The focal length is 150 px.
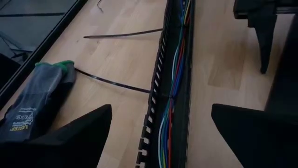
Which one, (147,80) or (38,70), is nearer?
(147,80)

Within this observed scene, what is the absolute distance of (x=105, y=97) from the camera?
274mm

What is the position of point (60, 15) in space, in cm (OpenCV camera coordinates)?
(-145.5, -112.9, 242.1)

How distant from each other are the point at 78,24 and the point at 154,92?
1.176ft

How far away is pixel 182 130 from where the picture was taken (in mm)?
197

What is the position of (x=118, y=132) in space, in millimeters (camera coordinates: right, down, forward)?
(-48, 73, 231)

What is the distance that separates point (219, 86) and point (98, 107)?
0.202 metres

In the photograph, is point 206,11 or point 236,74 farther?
point 206,11

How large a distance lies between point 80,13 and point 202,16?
37.5 cm

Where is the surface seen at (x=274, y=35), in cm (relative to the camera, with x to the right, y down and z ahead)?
(19.5, -7.8, 23.3)

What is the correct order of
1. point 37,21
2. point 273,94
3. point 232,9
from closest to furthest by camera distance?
point 273,94 < point 232,9 < point 37,21

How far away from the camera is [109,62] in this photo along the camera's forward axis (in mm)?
315

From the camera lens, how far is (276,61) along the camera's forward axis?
8.34 inches

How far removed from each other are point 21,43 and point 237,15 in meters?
3.098

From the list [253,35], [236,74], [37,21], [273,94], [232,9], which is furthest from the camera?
[37,21]

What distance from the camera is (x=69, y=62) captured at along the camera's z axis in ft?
1.063

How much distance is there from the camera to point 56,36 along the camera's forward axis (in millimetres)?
433

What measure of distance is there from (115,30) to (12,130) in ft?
0.920

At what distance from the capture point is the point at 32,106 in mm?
268

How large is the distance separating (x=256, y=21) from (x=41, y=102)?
36.3 centimetres

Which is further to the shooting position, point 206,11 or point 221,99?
point 206,11

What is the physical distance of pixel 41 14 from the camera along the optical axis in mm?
2694

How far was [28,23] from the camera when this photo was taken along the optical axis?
2.686m
